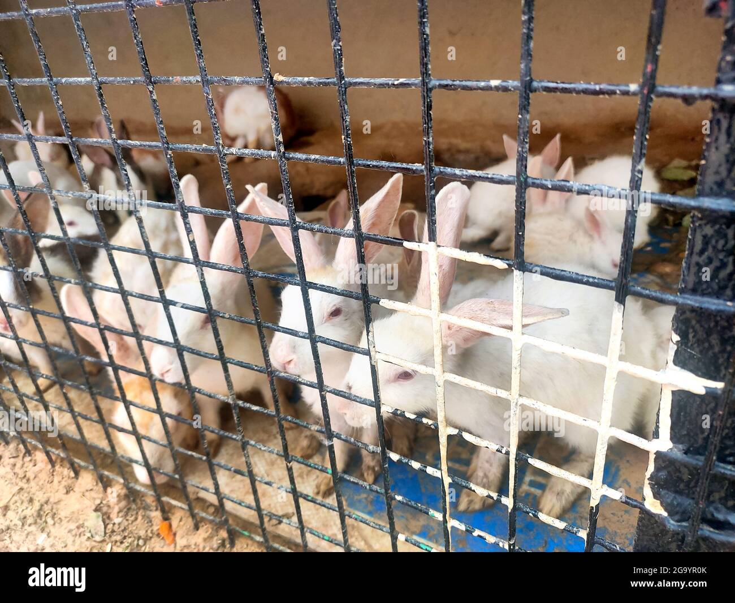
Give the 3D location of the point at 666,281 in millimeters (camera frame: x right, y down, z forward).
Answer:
(1918, -127, 3516)

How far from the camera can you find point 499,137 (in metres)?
4.68

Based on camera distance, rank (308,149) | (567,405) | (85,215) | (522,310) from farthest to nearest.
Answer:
(308,149), (85,215), (567,405), (522,310)

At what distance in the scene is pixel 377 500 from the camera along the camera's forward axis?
8.45 ft

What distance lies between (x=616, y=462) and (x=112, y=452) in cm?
237

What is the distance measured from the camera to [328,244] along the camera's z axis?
3580 millimetres

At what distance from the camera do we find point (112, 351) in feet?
8.27

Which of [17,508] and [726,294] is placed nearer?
[726,294]

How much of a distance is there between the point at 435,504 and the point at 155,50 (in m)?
4.88

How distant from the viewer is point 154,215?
3.92 meters

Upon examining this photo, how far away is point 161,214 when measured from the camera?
3982 mm

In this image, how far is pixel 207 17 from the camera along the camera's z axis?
491cm

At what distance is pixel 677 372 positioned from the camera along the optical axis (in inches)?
42.6

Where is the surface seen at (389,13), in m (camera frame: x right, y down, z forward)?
(0.18, -2.34, 4.45)

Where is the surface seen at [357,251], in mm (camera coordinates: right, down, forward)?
(-23, -116, 1282)

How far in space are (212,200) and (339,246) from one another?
309 centimetres

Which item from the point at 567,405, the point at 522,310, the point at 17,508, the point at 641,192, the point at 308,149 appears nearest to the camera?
the point at 641,192

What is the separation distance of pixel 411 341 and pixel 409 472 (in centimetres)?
91

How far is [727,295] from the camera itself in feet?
3.27

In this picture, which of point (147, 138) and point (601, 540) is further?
point (147, 138)

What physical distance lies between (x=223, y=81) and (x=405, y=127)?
153 inches

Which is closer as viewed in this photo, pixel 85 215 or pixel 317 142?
pixel 85 215
